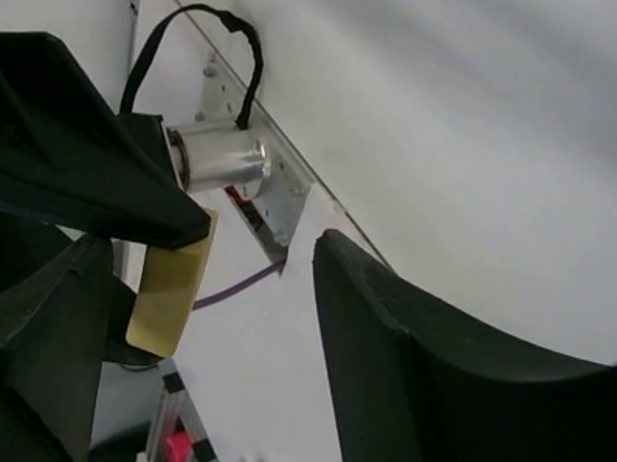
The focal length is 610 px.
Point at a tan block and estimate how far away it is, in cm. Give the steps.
Pixel: (169, 296)
Edges: (143, 274), (199, 287)
Span in pixels = √((199 − 143)² + (287 − 274)²) = 57 px
Physical span ≈ 1.4 cm
Distance = focal length × physical span ÷ span in pixels = 610 × 1.4 ÷ 57 = 15.0 cm
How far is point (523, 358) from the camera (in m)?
0.068
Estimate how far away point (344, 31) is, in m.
0.446
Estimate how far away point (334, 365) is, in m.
0.122
